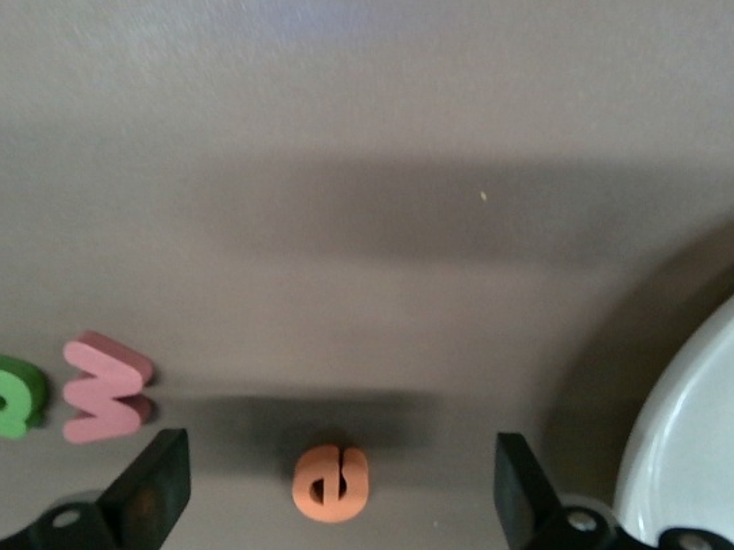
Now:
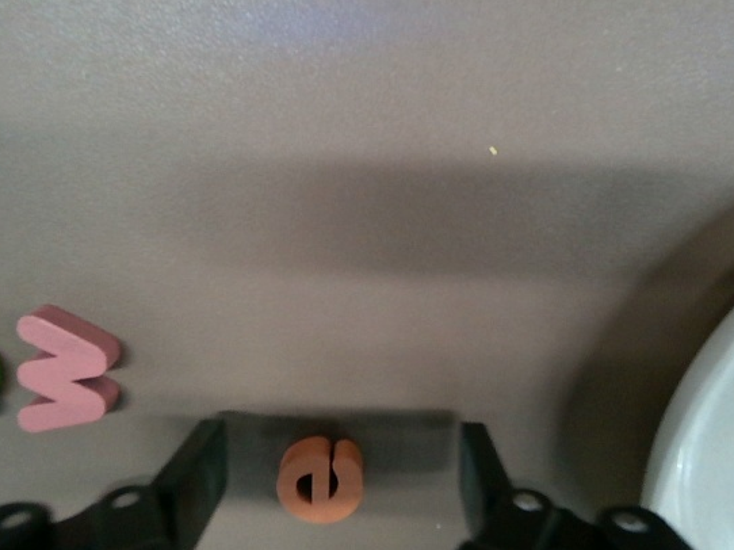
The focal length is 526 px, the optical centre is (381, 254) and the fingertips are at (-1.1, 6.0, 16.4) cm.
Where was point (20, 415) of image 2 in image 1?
[65, 428]
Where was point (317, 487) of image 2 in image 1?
[328, 490]
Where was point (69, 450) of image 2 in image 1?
[106, 458]
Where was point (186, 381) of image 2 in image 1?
[211, 392]
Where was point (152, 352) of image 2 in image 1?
[181, 369]
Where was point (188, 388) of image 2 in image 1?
[213, 398]
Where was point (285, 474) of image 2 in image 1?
[299, 479]
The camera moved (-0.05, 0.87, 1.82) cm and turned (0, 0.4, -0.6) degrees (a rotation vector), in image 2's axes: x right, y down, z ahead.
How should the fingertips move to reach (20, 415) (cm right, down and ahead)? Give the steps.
Match in image 1: (65, 428)
Lens distortion: small
Corrected for the turn = (65, 428) rotated by (0, -0.4, 0.6) degrees = (58, 425)
Shift in x = 58 - 20 = 38 px
Pixels from centre = 58 - 381 = -323 px
Depth = (focal length * move right - pixels from centre * move ahead) / shift = (526 * (-0.05) - (-323) * 1.82) / 38 = (-26.3 - (-587.86)) / 38 = 561.56 / 38 = 14.8 cm
Right of the camera: about -10.3 cm
Down from the camera: about 4.6 cm
From the fingertips = (right, down, depth) - fingertips = (-10.3, 4.6, 14.8) - (-1.1, 6.0, 16.4) = (-9.2, -1.4, -1.6) cm
Is that point where the fingertips would close? no
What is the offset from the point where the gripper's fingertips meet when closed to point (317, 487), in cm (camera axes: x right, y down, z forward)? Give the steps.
Match in image 1: (328, 490)
Lens distortion: small
Corrected for the turn = (328, 490) rotated by (0, -0.4, 0.6) degrees = (322, 490)
Shift in x = 322 - 317 = 5 px, too small to triangulate
Estimated depth: about 15.3 cm
Right of the camera = (x - centre x) * depth / focal length = (317 - 381) * 15.3 / 526 = -1.9 cm
Down from the camera = (y - centre y) * depth / focal length = (487 - 254) * 15.3 / 526 = 6.8 cm
From the fingertips = (right, down, depth) - fingertips = (-1.9, 6.8, 15.3) - (-1.1, 6.0, 16.4) = (-0.8, 0.8, -1.1) cm
Is that point where the fingertips would close? yes
